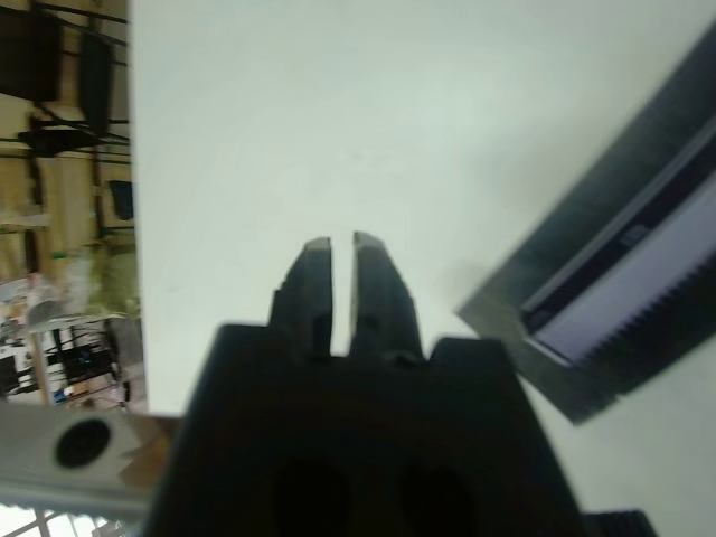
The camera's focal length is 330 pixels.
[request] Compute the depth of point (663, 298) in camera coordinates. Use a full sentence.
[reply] Point (663, 298) sits 8.6 cm from the camera.
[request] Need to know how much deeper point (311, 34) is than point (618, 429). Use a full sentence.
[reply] How much farther point (311, 34) is than point (618, 429) from the camera: 7.0 cm.
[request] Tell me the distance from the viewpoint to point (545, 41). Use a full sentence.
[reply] The range from the camera to point (545, 41) is 11.7 cm.
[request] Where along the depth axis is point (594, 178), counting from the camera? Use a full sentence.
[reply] The camera's distance to point (594, 178) comes out to 9.2 cm.
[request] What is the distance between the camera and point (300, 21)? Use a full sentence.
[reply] The depth of point (300, 21) is 19.4 cm.
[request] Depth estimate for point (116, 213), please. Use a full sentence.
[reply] The image puts point (116, 213) at a depth of 184.0 cm.
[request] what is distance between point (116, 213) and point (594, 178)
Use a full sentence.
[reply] In the real scene, point (116, 213) and point (594, 178) are separated by 220.2 cm, point to point.
